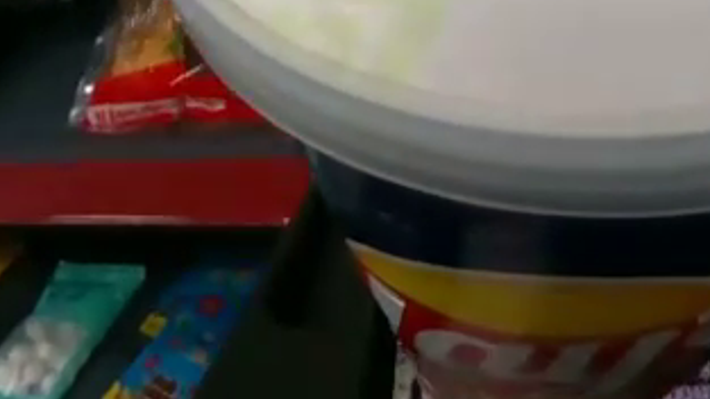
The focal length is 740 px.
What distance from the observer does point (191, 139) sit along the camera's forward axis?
0.466 metres

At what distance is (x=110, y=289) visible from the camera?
100.6 centimetres

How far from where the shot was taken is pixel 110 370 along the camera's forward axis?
3.099 feet

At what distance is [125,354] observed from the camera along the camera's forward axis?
0.950 metres

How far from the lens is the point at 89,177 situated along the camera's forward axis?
0.495 meters

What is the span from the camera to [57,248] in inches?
43.60

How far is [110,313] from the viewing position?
98.3 centimetres

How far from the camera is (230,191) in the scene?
1.457 ft

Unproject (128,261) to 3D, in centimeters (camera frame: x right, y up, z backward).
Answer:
(-28.9, -8.0, -104.2)

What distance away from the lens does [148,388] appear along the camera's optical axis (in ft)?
2.943

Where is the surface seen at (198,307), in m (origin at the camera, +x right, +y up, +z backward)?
(-0.179, -0.127, -0.938)
